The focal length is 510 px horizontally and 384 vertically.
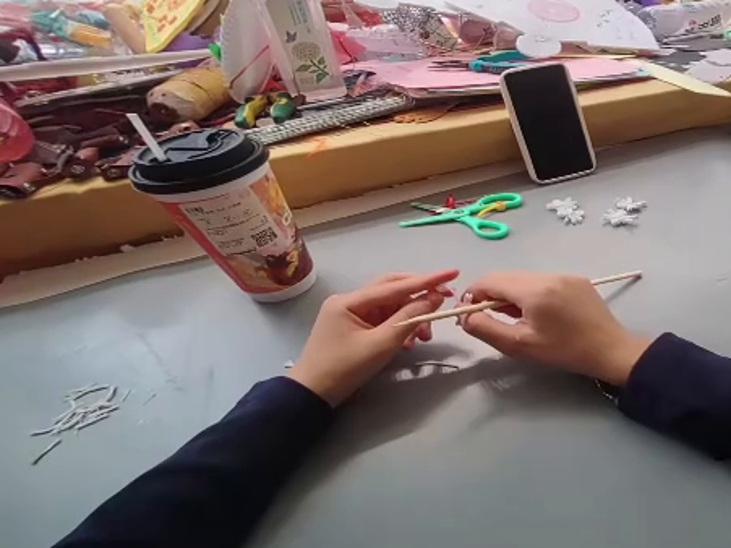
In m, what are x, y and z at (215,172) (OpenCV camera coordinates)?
(-0.099, -0.093, 0.368)

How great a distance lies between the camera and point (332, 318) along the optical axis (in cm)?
34.1

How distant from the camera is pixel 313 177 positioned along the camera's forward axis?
21.10 inches

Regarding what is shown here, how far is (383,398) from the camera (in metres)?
0.365

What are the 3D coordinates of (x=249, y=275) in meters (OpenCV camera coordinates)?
(-0.087, -0.002, 0.445)

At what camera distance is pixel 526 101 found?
48.9cm

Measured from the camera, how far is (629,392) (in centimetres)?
29.0

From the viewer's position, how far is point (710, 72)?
1.705 feet

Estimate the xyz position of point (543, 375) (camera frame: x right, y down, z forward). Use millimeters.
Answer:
(119, 88, 342)

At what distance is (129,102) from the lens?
67.4 centimetres

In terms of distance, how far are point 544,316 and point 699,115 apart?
17.99 inches

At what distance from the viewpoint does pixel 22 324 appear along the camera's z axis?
0.555m

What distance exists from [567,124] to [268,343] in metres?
0.405

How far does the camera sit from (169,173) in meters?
0.369
